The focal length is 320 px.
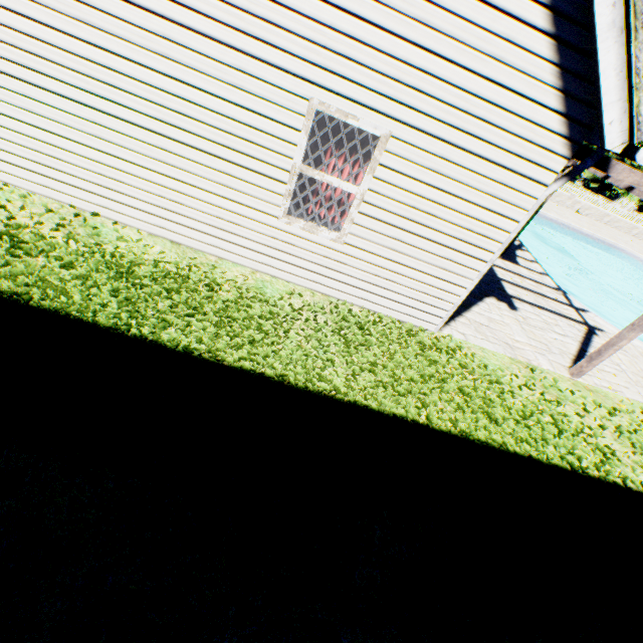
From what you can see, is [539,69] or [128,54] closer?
[539,69]

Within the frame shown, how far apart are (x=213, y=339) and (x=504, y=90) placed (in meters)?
4.29

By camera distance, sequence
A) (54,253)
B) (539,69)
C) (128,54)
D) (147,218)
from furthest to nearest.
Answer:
(147,218) > (54,253) > (128,54) > (539,69)

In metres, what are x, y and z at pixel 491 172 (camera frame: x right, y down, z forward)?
(2.12, -1.86, 4.01)

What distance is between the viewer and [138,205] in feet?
15.7

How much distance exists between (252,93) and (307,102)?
0.65 meters

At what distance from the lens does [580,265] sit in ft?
66.5

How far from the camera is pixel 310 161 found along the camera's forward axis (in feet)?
14.5

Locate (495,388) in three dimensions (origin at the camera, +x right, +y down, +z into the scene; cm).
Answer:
(278, 107, 513)

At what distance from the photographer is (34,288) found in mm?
3355

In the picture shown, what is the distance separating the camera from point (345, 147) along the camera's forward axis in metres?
4.34

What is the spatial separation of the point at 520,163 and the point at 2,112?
6.61m

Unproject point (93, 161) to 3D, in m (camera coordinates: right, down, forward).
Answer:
(-3.15, -2.22, 4.45)

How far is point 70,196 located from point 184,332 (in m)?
3.07

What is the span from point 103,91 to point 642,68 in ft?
18.5

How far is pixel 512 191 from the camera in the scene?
13.5 ft

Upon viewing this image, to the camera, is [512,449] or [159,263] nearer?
[512,449]

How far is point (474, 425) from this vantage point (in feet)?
14.1

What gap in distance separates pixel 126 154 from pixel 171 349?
9.31 ft

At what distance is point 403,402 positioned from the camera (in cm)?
415

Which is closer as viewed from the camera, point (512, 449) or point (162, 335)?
point (162, 335)

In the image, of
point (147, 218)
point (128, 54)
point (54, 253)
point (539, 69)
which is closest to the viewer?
point (539, 69)

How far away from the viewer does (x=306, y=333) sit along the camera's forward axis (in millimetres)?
4594
